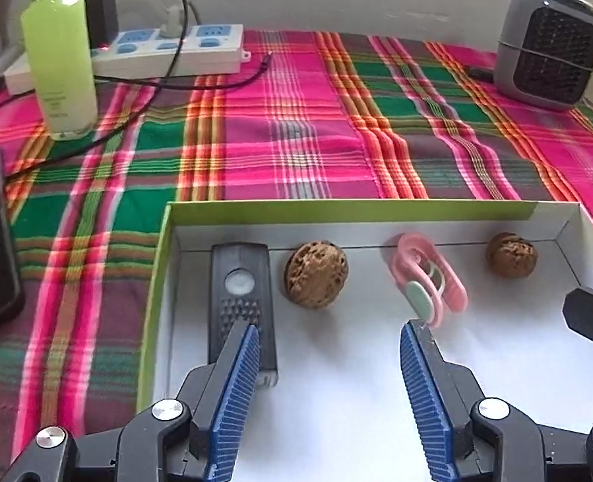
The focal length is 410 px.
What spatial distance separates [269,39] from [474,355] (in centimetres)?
38.8

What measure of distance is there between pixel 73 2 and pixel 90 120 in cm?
9.4

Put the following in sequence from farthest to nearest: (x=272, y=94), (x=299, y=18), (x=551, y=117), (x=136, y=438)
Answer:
(x=299, y=18)
(x=551, y=117)
(x=272, y=94)
(x=136, y=438)

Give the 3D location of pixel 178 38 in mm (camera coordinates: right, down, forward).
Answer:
(-118, -195, 350)

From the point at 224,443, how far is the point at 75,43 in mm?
276

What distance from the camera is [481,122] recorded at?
33.1 centimetres

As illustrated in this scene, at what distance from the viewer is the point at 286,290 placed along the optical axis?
18.8 cm

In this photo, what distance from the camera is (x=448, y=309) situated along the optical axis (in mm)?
195

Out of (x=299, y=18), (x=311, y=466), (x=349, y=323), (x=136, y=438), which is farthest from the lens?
(x=299, y=18)

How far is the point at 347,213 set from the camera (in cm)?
19.9

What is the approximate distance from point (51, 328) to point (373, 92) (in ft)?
1.029

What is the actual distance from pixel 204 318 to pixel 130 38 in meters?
0.319

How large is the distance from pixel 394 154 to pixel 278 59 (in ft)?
0.598

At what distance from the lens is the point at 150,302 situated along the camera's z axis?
0.149m

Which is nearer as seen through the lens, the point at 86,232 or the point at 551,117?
the point at 86,232

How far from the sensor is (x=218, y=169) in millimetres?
257

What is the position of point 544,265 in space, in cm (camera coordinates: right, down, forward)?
(15.2, 1.6, 21.6)

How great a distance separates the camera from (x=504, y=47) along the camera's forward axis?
0.343 m

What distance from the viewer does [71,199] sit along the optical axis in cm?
23.3

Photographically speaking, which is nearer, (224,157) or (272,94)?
(224,157)

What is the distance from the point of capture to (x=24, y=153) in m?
0.261

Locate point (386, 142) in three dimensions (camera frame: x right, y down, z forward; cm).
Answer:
(6.4, -7.1, 28.0)

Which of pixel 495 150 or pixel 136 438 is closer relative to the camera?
pixel 136 438
